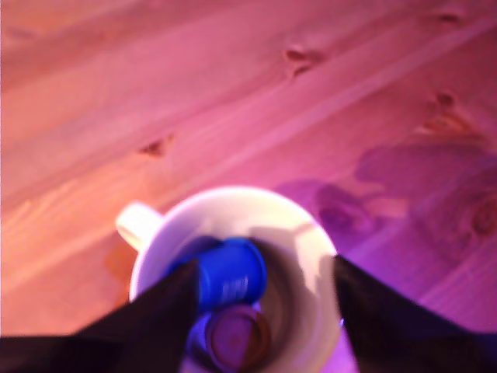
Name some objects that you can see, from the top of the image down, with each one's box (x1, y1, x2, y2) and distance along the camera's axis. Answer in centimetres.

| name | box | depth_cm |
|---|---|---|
| white mug | [116, 186, 340, 373] | 17.0 |
| blue coffee capsule | [169, 238, 267, 314] | 16.4 |
| brown coffee capsule | [206, 305, 271, 372] | 15.9 |

